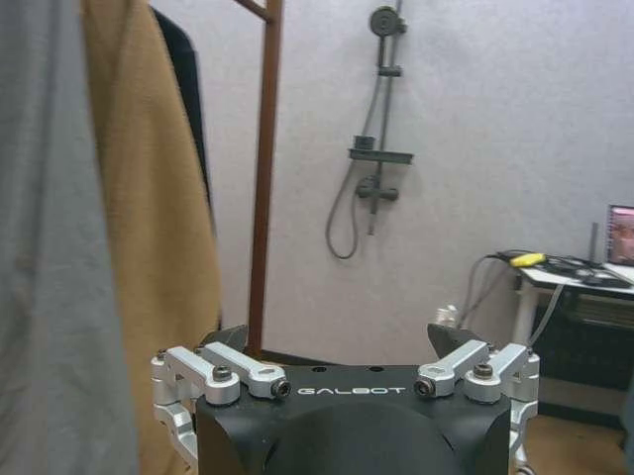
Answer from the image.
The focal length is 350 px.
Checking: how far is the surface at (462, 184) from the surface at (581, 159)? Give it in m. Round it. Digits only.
0.5
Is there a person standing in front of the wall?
No, there is not.
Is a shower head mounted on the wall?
Yes, it is.
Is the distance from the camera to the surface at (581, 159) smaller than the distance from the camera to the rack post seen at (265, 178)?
no
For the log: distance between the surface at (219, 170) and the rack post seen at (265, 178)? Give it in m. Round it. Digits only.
0.8
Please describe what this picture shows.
The picture shows a robot gripper labelled GALBOT in the foreground, with hanging grey and tan fabric on the left, a shower fixture on a pale wall, and a desk with cables and a partly visible screen on the right.
